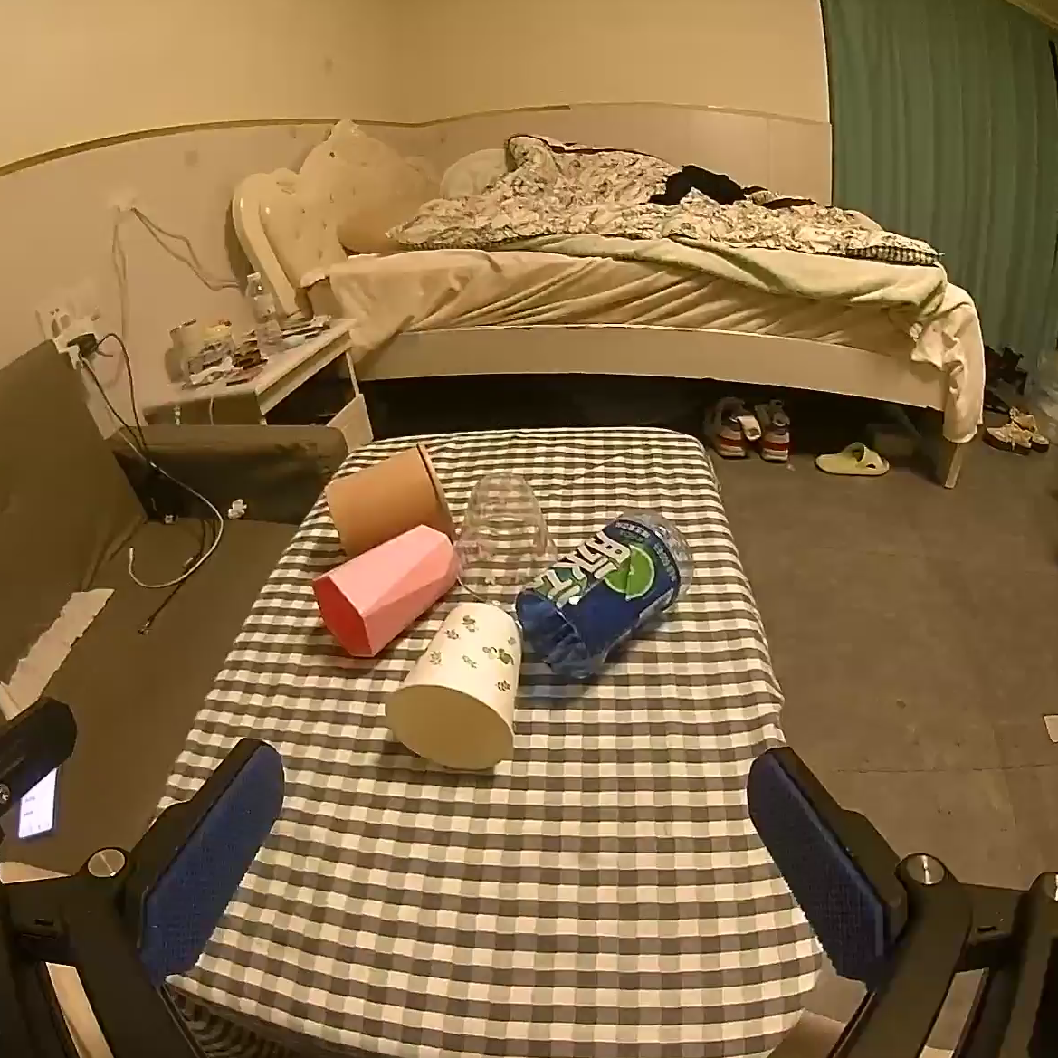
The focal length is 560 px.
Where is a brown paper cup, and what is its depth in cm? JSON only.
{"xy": [384, 503], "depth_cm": 41.8}
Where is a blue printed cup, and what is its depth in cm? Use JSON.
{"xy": [604, 592], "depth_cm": 32.8}
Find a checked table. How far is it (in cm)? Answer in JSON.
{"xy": [519, 883], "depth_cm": 25.9}
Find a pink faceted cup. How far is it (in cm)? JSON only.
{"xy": [384, 592], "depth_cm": 36.6}
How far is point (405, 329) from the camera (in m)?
1.430
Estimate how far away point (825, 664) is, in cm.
94.6
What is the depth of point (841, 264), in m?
1.060
